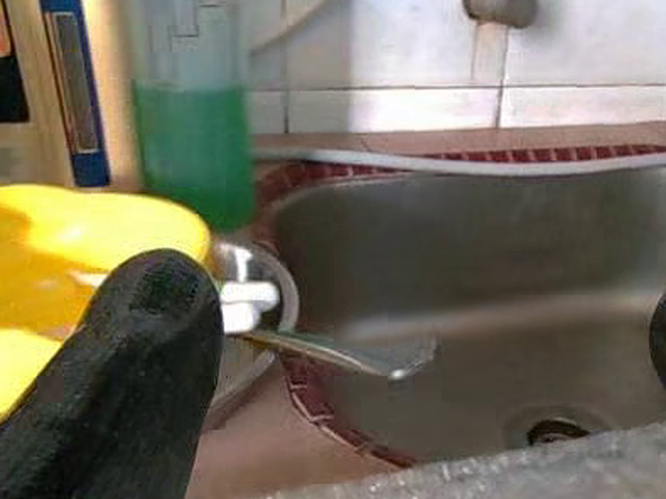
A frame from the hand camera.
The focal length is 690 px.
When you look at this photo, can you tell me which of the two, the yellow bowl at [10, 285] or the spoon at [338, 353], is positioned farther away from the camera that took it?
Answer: My answer is the yellow bowl.
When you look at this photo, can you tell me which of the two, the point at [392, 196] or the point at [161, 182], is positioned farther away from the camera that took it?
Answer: My answer is the point at [392, 196].
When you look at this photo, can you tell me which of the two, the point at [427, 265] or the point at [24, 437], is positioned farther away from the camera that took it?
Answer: My answer is the point at [427, 265].
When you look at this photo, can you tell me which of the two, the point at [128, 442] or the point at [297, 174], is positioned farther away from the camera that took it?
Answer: My answer is the point at [297, 174].
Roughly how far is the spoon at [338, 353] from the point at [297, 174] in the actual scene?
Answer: That's roughly 11.6 inches.
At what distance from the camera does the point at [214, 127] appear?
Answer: It's 14.6 inches away.
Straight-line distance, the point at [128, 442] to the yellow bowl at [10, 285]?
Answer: Looks like 9.2 inches.
